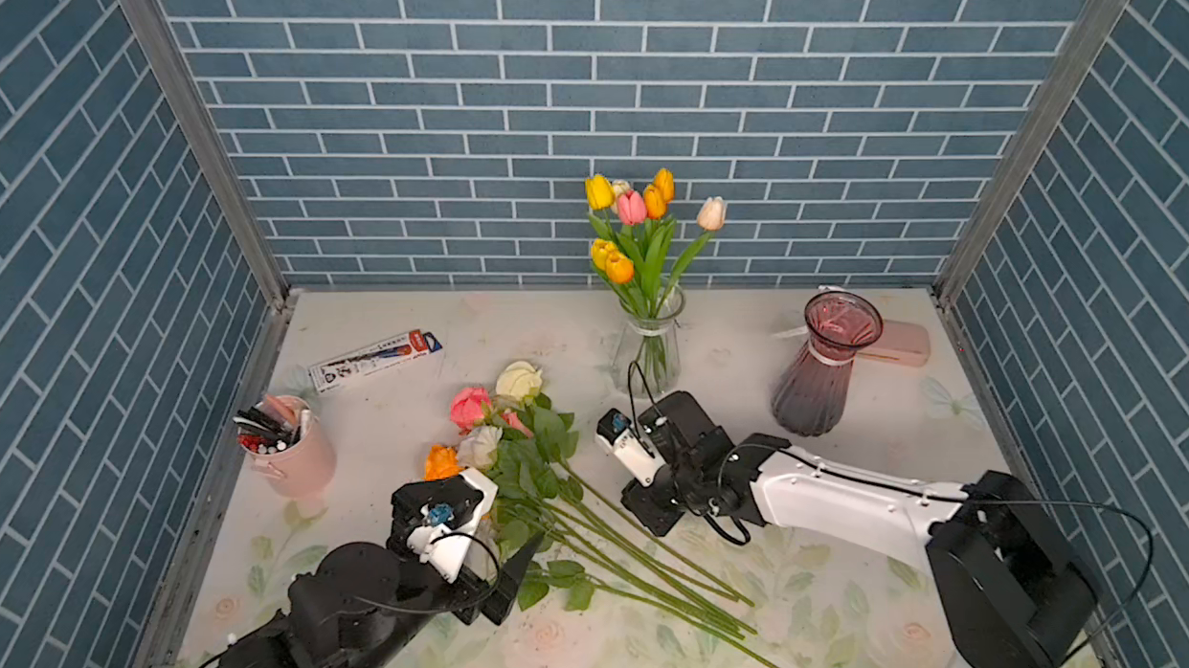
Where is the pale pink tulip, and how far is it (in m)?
(711, 217), 0.935 m
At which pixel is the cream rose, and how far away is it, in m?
(517, 377), 1.060 m
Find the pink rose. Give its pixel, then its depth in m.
(466, 408), 1.001 m
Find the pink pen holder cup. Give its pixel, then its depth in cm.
(292, 445), 89.5 cm
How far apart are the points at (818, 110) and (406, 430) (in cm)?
76.1
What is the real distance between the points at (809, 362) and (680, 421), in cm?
31.9
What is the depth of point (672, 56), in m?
0.944
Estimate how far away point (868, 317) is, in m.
0.926
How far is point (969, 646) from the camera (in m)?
0.498
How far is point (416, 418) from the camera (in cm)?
105.7
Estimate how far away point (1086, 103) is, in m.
0.948
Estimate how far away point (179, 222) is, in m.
0.988
